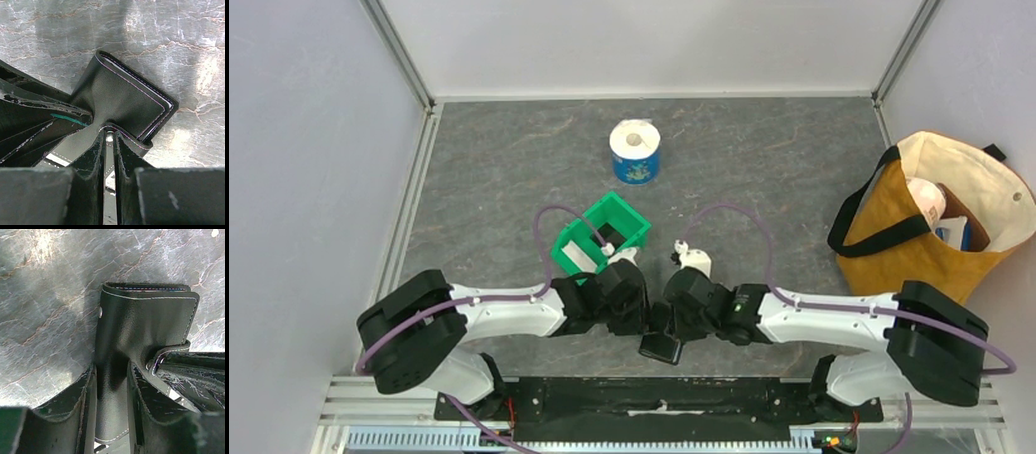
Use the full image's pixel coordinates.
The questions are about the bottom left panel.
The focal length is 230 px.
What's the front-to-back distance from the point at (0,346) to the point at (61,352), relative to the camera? My estimate is 0.8 inches.
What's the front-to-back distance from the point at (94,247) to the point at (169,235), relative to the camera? My estimate is 0.8 inches.
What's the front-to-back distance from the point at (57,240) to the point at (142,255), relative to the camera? My estimate is 1.1 inches.
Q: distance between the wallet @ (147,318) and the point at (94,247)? 2.0 inches or so.
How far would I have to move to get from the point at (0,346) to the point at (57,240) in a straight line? Around 2.4 inches, point to point.
